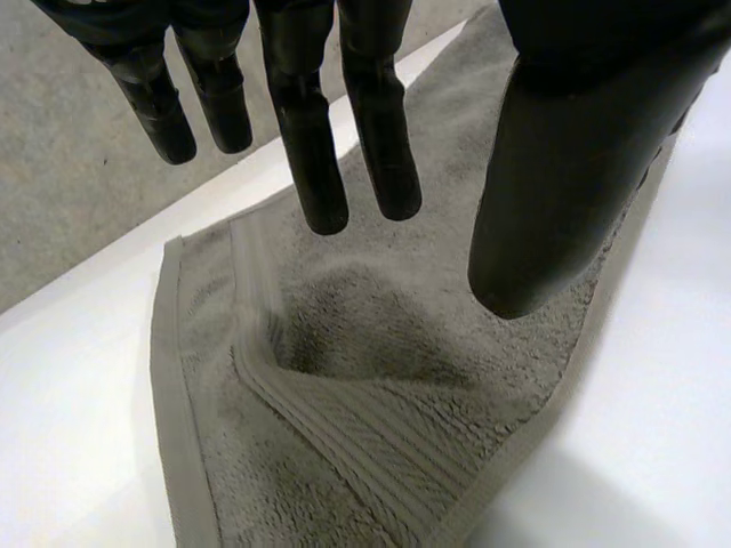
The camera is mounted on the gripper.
point (66, 112) depth estimate:
60.0 centimetres
depth to point (42, 201):
61.4 centimetres
point (121, 184) depth (from camera):
65.9 centimetres
3D distance between point (121, 184) and point (66, 112):
11.2 centimetres
